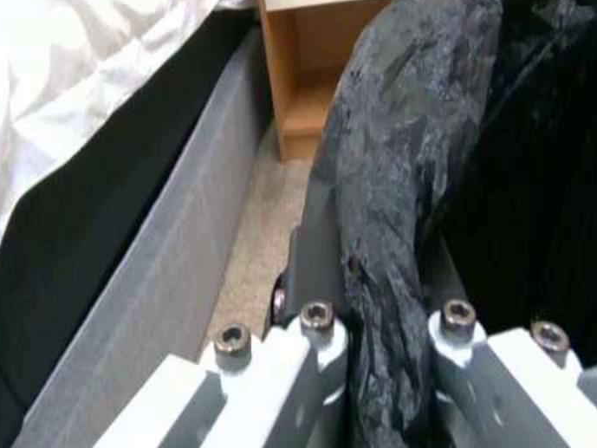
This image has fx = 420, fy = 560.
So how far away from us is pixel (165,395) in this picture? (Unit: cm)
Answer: Roughly 8 cm.
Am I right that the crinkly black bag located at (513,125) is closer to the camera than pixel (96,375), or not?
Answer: Yes.
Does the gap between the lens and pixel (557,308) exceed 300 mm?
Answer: No.
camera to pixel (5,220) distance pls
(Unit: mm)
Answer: Roughly 331 mm.
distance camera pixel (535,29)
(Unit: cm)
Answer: Roughly 15 cm.
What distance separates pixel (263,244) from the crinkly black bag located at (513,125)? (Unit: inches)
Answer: Roughly 27 in.
